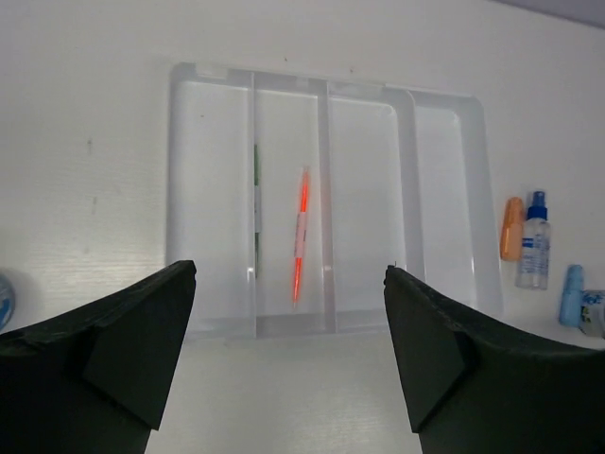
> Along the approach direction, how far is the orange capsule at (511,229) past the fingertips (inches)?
8.7in along the approach axis.
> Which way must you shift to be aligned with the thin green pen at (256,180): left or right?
Left, that's it.
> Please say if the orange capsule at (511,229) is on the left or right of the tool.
Looks like right.
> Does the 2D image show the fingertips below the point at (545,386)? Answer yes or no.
No.
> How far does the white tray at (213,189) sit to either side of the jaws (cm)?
I'd say 8.6cm left.
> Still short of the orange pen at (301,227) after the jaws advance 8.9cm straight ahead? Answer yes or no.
Yes
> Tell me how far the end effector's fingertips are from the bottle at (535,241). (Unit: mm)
436mm.
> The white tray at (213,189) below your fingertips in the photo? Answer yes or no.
No.
